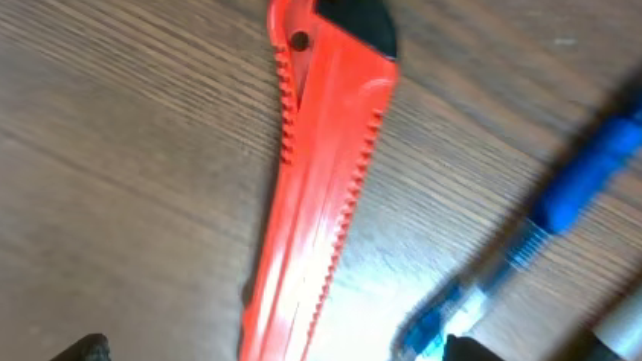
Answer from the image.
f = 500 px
Going straight from the surface at column 354, row 192 to the surface at column 215, row 201 covers 5 centimeters.
Going straight from the surface at column 276, row 338 to the surface at column 54, row 279 covers 8 centimeters.
Going straight from the surface at column 500, row 8 to the surface at column 337, row 226 covers 8 centimeters.
